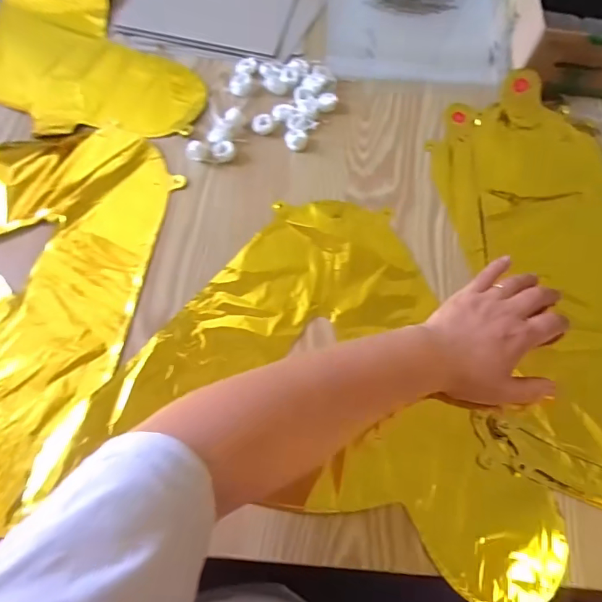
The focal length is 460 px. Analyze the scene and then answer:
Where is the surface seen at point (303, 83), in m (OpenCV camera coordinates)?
(0.003, -0.245, 0.526)

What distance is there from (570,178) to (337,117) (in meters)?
0.256

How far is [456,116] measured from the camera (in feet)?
1.701

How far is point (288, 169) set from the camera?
1.593 feet

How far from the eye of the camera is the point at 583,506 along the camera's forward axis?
34.7 cm

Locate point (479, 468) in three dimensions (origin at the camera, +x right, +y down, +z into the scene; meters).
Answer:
(0.142, 0.133, 0.353)

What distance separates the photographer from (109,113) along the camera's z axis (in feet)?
1.677

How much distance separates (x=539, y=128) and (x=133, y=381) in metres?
0.492

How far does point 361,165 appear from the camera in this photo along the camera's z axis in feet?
1.608

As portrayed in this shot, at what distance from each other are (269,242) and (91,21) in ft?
1.251

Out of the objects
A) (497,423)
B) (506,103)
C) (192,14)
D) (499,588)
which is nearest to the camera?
(499,588)

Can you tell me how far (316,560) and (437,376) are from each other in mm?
162

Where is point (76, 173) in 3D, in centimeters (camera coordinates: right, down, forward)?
(-22.7, -12.9, 47.7)

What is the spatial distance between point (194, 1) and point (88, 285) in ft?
1.338

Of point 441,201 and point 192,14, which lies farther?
point 192,14

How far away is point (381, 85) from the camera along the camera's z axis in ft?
1.772

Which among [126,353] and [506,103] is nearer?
[126,353]

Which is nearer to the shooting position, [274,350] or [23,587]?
[23,587]

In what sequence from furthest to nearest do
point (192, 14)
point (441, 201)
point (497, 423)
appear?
point (192, 14) → point (441, 201) → point (497, 423)

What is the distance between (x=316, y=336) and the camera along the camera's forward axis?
404 mm

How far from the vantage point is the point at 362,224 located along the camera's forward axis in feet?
1.487

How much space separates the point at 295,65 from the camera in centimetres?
53.6

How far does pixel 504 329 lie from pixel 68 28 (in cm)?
60.0
